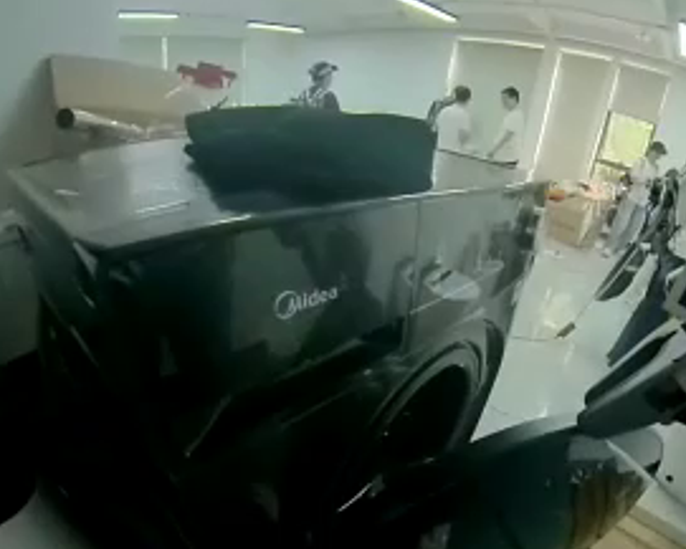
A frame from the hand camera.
The distance from the camera to the surface at (502, 51) is 484.2 cm.
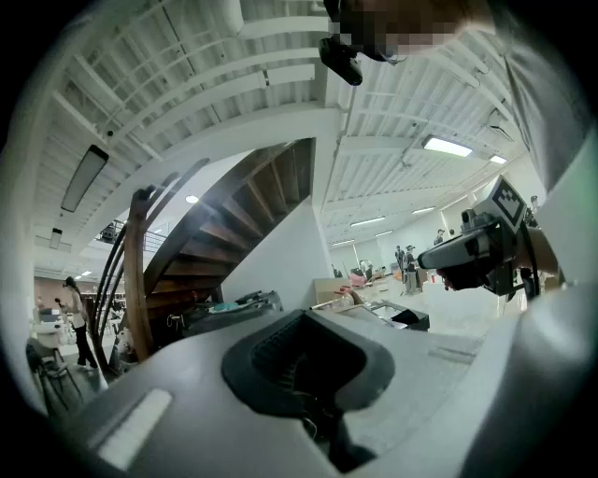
The distance from the camera to the surface at (371, 187) is 260.1 cm.
